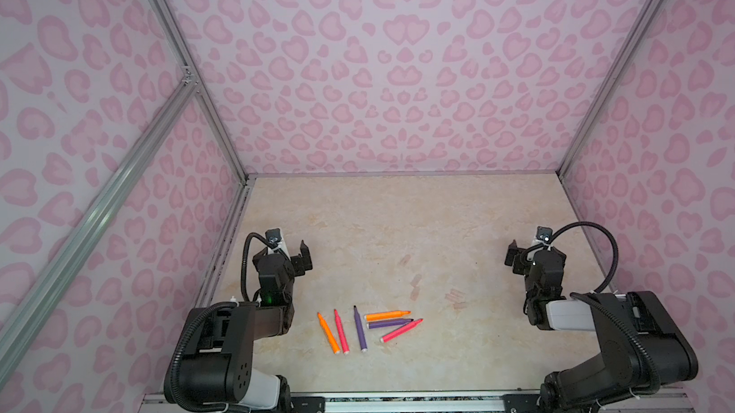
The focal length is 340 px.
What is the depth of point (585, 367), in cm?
57.6
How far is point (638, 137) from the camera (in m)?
0.910
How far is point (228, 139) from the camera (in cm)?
112.9
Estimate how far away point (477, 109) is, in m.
1.070
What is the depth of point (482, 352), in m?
0.838
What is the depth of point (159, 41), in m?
0.835
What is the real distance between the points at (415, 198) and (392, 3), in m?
0.587
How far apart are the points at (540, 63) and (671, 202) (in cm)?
49.0
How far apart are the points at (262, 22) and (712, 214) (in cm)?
113.7
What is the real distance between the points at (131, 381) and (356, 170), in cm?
86.0
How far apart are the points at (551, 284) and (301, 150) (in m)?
0.874
